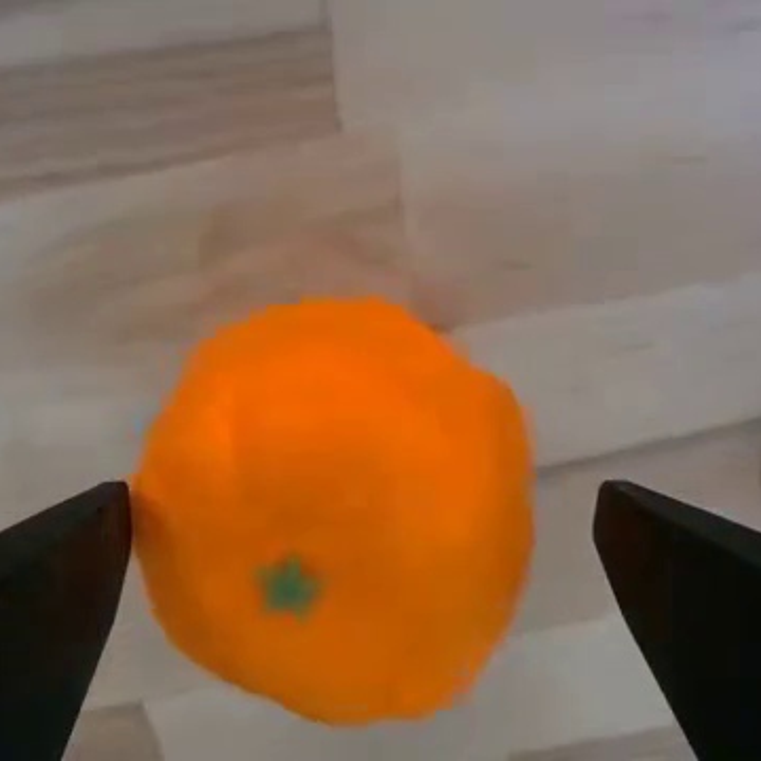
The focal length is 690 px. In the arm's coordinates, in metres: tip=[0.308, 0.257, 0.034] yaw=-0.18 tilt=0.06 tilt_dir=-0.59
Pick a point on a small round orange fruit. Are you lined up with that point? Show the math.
Small round orange fruit: pixel (330, 489)
Going straight down, the gripper lands at: (369, 506)
Error right in the image ≈ -0.006 m
Error up in the image ≈ 0.006 m
Image right, in the arm's axes = (cos(yaw), sin(yaw)) = (cos(-0.18), sin(-0.18)) = (0.984, -0.179)
Image up, in the arm's axes = (-sin(yaw), cos(yaw)) = (0.179, 0.984)
Move = error right * image right + error up * image up = -0.006 * (0.984, -0.179) + 0.006 * (0.179, 0.984) = (-0.005, 0.007) m
New position = tip + move = (0.308, 0.257) + (-0.005, 0.007) = (0.303, 0.264) m
Distance to move = sqrt((-0.005)^2 + 0.007^2) = 0.009 m
Lined up (within 0.02 m)? 0.009 < 0.02, so yes
